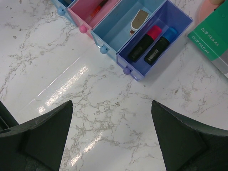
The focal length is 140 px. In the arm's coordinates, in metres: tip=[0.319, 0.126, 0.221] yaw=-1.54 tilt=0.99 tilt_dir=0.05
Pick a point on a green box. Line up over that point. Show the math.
Green box: at (213, 32)
Spot straight below the gripper: (114, 104)
Error right in the picture ~ 0.227 m
Error up in the picture ~ 0.161 m
Picture right, in the arm's axes = (cos(yaw), sin(yaw)) = (cos(-1.54), sin(-1.54)) = (0.031, -1.000)
Picture up, in the arm's axes = (-sin(yaw), cos(yaw)) = (1.000, 0.031)
Move = error right * picture right + error up * picture up = 0.227 * (0.031, -1.000) + 0.161 * (1.000, 0.031) = (0.168, -0.222) m
Goal = tip + move = (0.319, 0.126) + (0.168, -0.222) = (0.487, -0.096) m
Length of the move = sqrt(0.168**2 + (-0.222)**2) = 0.278 m
Lined up to begin with (within 0.02 m)? 0.278 >= 0.02, so no
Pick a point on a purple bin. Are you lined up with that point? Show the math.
Purple bin: at (156, 39)
Spot straight below the gripper: (114, 104)
Error right in the picture ~ 0.110 m
Error up in the picture ~ 0.165 m
Picture right, in the arm's axes = (cos(yaw), sin(yaw)) = (cos(-1.54), sin(-1.54)) = (0.031, -1.000)
Picture up, in the arm's axes = (-sin(yaw), cos(yaw)) = (1.000, 0.031)
Move = error right * picture right + error up * picture up = 0.110 * (0.031, -1.000) + 0.165 * (1.000, 0.031) = (0.168, -0.105) m
Goal = tip + move = (0.319, 0.126) + (0.168, -0.105) = (0.487, 0.021) m
Length of the move = sqrt(0.168**2 + (-0.105)**2) = 0.198 m
Lined up (within 0.02 m)? 0.198 >= 0.02, so no
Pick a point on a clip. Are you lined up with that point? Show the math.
Clip: at (138, 19)
Spot straight below the gripper: (114, 104)
Error right in the picture ~ 0.058 m
Error up in the picture ~ 0.199 m
Picture right, in the arm's axes = (cos(yaw), sin(yaw)) = (cos(-1.54), sin(-1.54)) = (0.031, -1.000)
Picture up, in the arm's axes = (-sin(yaw), cos(yaw)) = (1.000, 0.031)
Move = error right * picture right + error up * picture up = 0.058 * (0.031, -1.000) + 0.199 * (1.000, 0.031) = (0.201, -0.052) m
Goal = tip + move = (0.319, 0.126) + (0.201, -0.052) = (0.520, 0.074) m
Length of the move = sqrt(0.201**2 + (-0.052)**2) = 0.208 m
Lined up (within 0.02 m)? 0.208 >= 0.02, so no
